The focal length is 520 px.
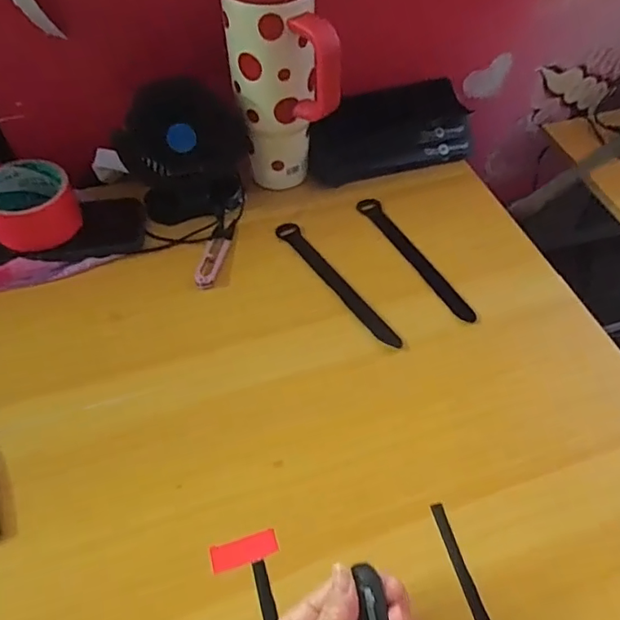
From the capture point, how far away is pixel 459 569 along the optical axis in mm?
366

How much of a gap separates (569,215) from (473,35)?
698 millimetres

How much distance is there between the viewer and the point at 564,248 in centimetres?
123.2

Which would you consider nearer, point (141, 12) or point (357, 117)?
point (141, 12)

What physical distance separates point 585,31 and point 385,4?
0.976 ft

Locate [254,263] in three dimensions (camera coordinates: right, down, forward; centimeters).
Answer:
(-5.7, -4.8, 54.6)

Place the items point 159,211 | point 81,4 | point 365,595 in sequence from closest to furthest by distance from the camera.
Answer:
1. point 365,595
2. point 81,4
3. point 159,211

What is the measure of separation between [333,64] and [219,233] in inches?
8.12

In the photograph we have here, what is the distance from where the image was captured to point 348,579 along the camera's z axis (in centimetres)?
30.0

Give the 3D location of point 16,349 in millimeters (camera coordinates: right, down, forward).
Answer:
(-270, 37, 482)

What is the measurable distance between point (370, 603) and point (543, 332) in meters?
0.305

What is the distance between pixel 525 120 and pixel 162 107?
53.8cm

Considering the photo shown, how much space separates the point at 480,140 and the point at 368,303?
43.6 cm

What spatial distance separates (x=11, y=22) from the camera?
49.7 cm

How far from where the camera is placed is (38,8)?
0.478 m

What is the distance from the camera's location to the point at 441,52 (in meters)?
0.641

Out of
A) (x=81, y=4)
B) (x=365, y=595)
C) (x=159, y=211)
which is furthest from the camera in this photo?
(x=159, y=211)

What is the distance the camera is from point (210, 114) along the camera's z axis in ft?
1.826

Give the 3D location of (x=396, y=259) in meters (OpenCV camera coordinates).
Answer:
(0.091, -0.054, 0.548)

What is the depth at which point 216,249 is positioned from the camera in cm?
55.5

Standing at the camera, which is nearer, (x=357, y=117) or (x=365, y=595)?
(x=365, y=595)

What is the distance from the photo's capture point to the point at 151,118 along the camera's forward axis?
1.742ft

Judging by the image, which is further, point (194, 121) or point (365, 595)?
point (194, 121)
